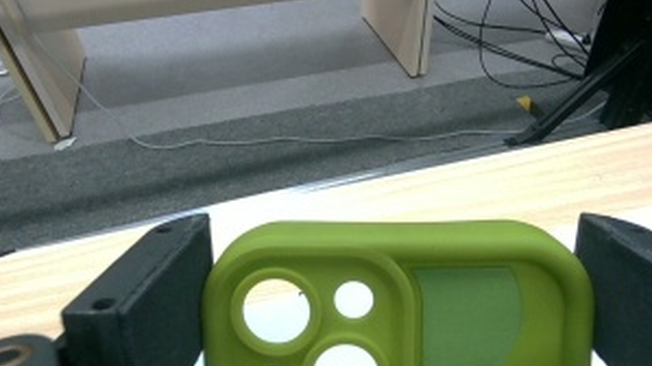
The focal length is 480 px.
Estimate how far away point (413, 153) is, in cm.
139.2
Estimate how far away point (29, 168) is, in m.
1.357
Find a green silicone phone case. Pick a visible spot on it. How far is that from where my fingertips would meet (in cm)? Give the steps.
Where the fingertips would meet: at (393, 239), depth ≈ 11.4 cm
Green silicone phone case: at (395, 332), depth ≈ 8.8 cm
Ahead = object depth − fingertip depth = 8.8 − 11.4 = -2.6 cm
Right of the fingertips ≈ -0.2 cm
Down from the fingertips ≈ 1.6 cm
Distance = √(ahead² + right² + down²) = √((-2.6)² + (-0.2)² + 1.6²) = 3.1 cm
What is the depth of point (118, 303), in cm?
6.7
